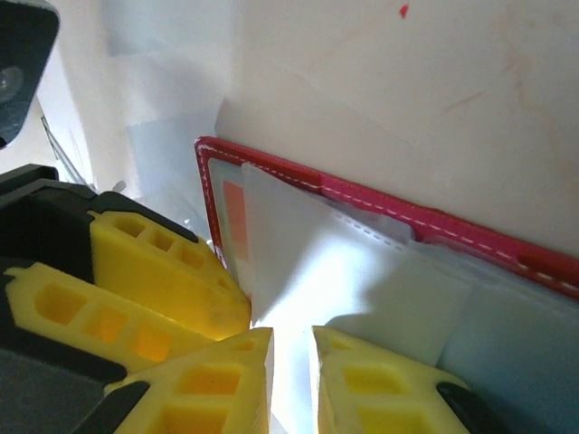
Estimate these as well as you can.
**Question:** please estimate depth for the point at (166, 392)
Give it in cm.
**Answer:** 6.0 centimetres

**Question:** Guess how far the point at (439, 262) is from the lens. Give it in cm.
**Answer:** 6.2 centimetres

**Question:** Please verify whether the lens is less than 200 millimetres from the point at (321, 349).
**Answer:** yes

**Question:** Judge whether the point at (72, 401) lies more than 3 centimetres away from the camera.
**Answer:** yes

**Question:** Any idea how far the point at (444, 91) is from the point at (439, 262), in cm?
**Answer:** 2.8 centimetres

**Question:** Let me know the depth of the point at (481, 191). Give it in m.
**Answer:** 0.055 metres

